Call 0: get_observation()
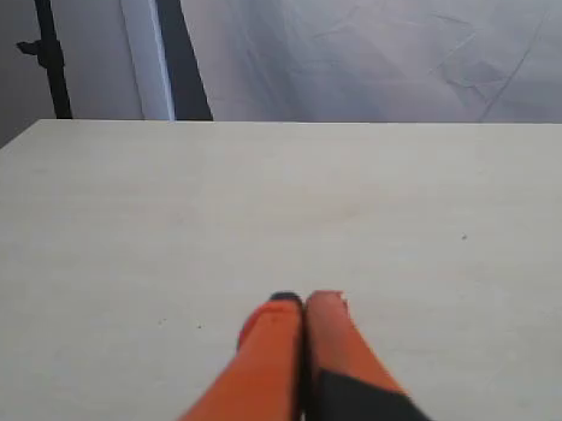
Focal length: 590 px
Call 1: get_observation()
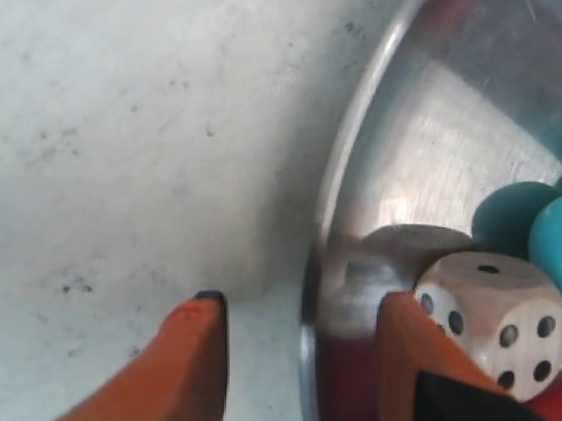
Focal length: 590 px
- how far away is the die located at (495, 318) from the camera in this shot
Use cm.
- 13.0 centimeters
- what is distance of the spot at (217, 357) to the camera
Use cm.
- 10.7 centimeters
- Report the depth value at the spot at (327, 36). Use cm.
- 13.1 centimeters
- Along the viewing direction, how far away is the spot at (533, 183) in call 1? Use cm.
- 15.7 centimeters
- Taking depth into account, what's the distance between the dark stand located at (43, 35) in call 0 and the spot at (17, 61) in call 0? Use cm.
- 35.8 centimeters
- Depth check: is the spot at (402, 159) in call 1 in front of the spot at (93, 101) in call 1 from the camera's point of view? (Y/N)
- N
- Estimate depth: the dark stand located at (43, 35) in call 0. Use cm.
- 79.3 centimeters
